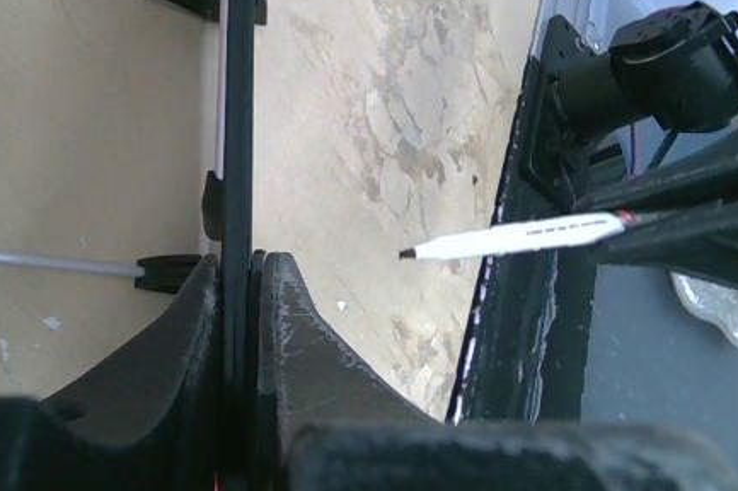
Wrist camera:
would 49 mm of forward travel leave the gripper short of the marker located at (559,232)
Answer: yes
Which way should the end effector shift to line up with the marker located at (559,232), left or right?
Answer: right
